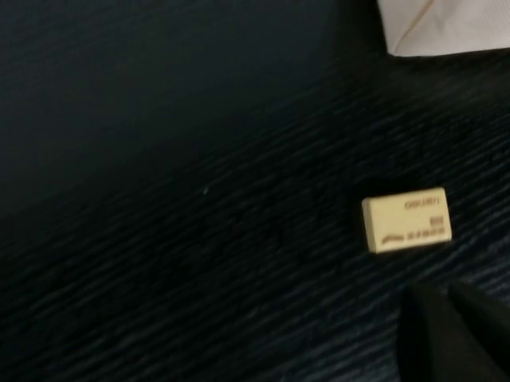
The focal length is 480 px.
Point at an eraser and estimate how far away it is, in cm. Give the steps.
Location: (406, 219)
Opposite edges: (364, 227), (448, 214)
Span in pixels = √((448 - 364)² + (227 - 214)²) = 85 px
Physical span ≈ 3.5 cm
Distance from the camera = focal length · physical span / span in pixels = 480 · 3.5 / 85 = 19.8 cm
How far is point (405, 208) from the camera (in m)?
0.203
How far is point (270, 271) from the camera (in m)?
0.208
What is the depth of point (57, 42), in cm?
20.9
